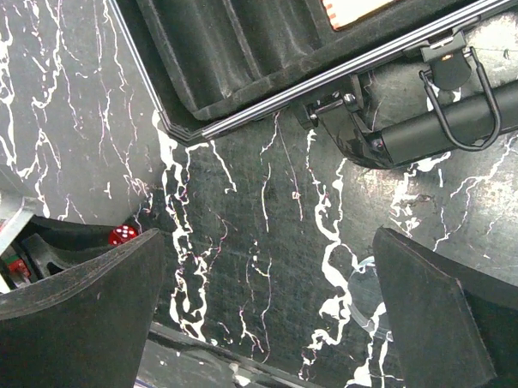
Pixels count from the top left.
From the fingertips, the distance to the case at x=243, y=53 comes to 13.2 cm.
